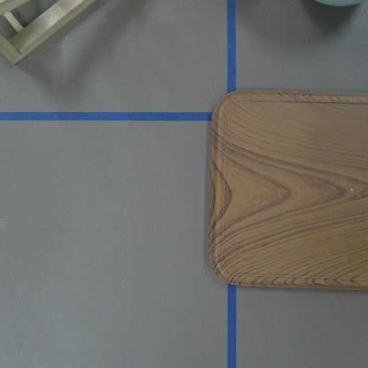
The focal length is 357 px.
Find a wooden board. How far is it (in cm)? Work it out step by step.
Position in the image: (313, 191)
Endpoints: (313, 287), (319, 94)
Apparent size = sqrt((319 - 313)^2 + (287 - 94)^2) = 193 px
Real size: about 21.3 cm
Distance = focal length * real size / apparent size = 357 * 21.3 / 193 = 39.4 cm
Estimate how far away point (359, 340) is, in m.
0.390
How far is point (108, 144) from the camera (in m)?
0.414
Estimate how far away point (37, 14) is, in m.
0.426
